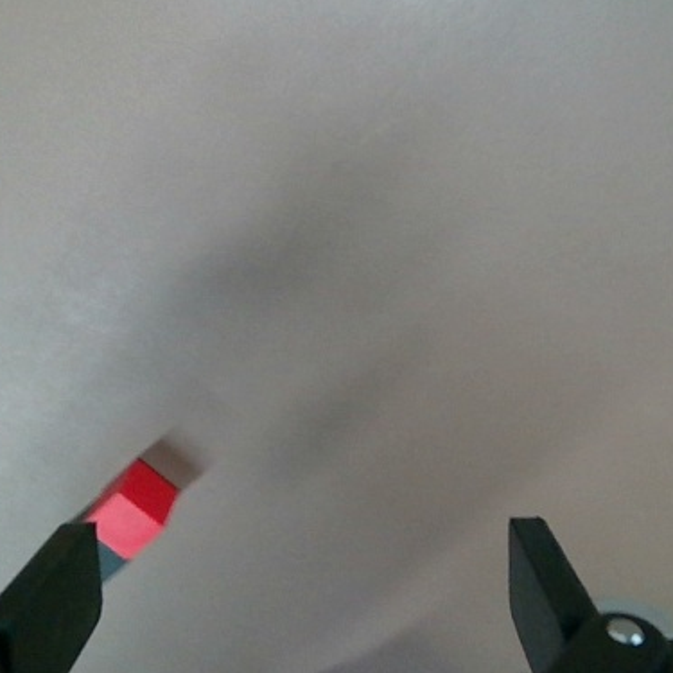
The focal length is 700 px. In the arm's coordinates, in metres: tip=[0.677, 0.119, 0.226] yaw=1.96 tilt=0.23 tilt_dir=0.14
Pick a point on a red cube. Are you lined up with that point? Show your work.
Red cube: pixel (135, 506)
Spot straight below the gripper: (350, 244)
Error right in the image ≈ -0.124 m
Error up in the image ≈ -0.147 m
Image right, in the arm's axes = (cos(yaw), sin(yaw)) = (cos(1.96), sin(1.96)) = (-0.379, 0.925)
Image up, in the arm's axes = (-sin(yaw), cos(yaw)) = (-0.925, -0.379)
Move = error right × image right + error up × image up = -0.124 × (-0.379, 0.925) + (-0.147) × (-0.925, -0.379) = (0.183, -0.059) m
Goal = tip + move = (0.677, 0.119) + (0.183, -0.059) = (0.860, 0.060) m
Length of the move = √(0.183² + (-0.059)²) = 0.192 m
Lined up (within 0.02 m)? 0.192 ≥ 0.02, so no
